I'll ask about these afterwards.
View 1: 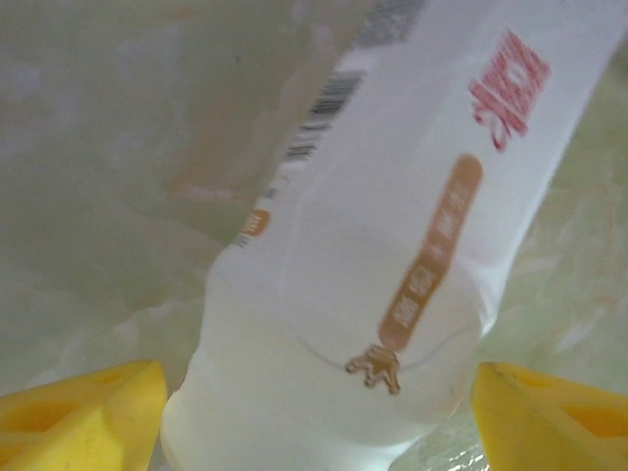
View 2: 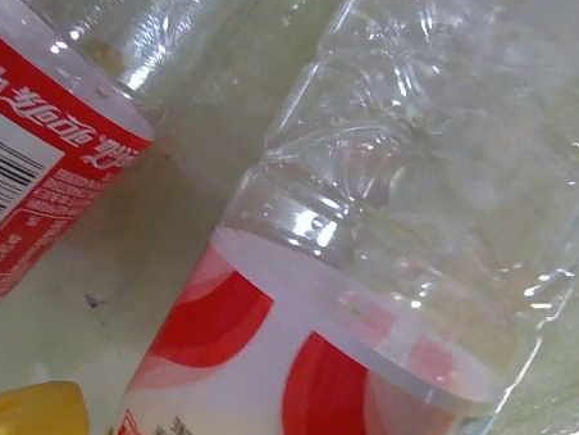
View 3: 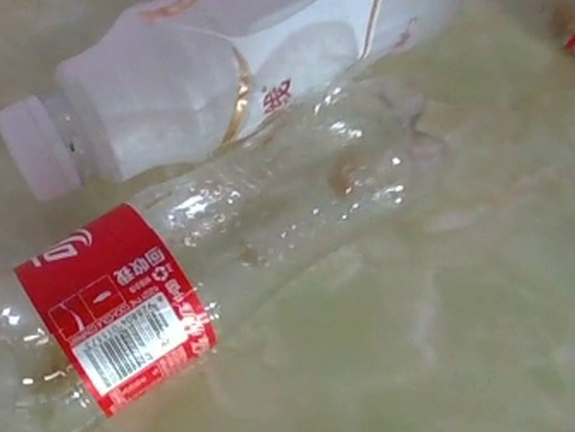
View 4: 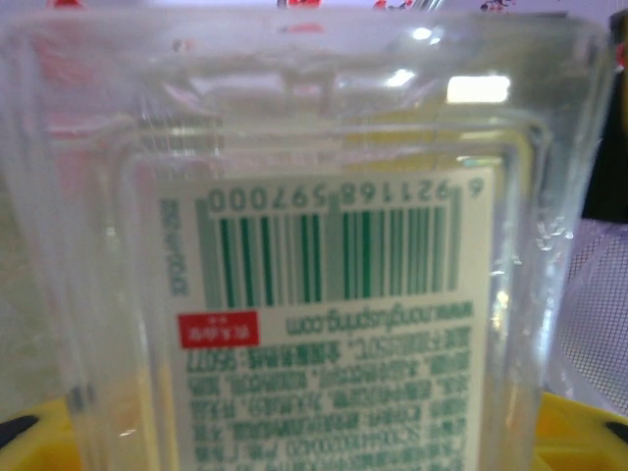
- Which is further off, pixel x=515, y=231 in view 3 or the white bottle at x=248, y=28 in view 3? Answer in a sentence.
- Of the two, pixel x=515, y=231 in view 3 and the white bottle at x=248, y=28 in view 3, the farther is pixel x=515, y=231 in view 3.
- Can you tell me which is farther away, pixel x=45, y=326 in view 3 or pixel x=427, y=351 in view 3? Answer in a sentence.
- For pixel x=45, y=326 in view 3 versus pixel x=427, y=351 in view 3, the deeper object is pixel x=427, y=351 in view 3.
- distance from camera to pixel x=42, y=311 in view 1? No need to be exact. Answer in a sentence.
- The distance between the lens and pixel x=42, y=311 in view 1 is 11 cm.
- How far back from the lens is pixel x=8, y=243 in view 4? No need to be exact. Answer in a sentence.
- The photo places pixel x=8, y=243 in view 4 at a depth of 38 cm.
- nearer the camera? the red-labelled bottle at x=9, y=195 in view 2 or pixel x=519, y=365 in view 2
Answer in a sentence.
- Checking the red-labelled bottle at x=9, y=195 in view 2 against pixel x=519, y=365 in view 2, the one with less depth is the red-labelled bottle at x=9, y=195 in view 2.
